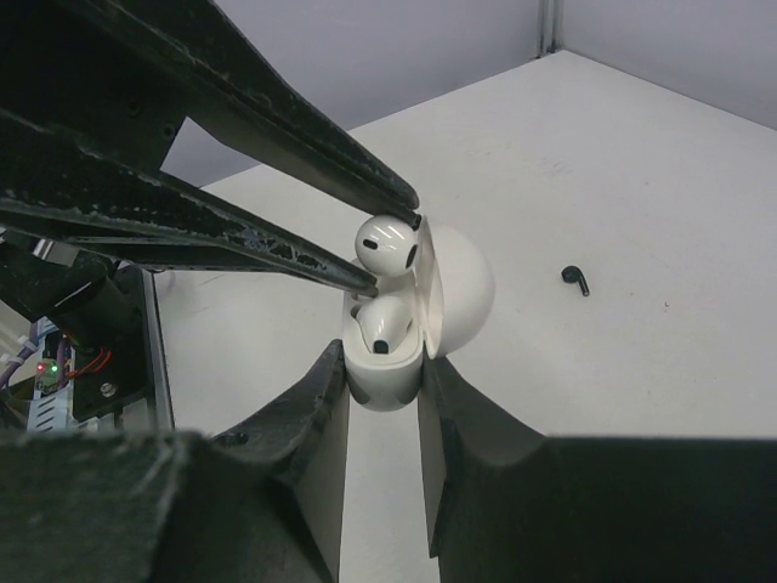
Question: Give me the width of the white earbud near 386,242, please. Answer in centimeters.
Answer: 1.5cm

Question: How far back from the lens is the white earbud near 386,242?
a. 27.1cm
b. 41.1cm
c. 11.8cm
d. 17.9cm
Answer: c

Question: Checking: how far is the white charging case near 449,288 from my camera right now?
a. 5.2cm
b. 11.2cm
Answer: b

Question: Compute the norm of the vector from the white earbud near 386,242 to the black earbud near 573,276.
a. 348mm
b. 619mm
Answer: a

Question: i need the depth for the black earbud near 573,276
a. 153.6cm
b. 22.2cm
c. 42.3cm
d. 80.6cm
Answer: c

